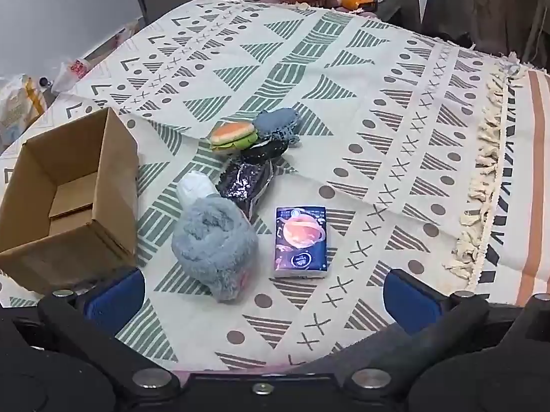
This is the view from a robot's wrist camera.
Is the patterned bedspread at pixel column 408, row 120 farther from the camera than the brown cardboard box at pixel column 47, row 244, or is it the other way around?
Looks like the patterned bedspread.

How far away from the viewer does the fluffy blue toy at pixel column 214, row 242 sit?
Roughly 32.8 cm from the viewpoint.

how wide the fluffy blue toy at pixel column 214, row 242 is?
Around 8.0 cm, I'd say.

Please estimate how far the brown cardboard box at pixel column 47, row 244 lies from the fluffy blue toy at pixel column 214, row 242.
About 16.9 cm apart.

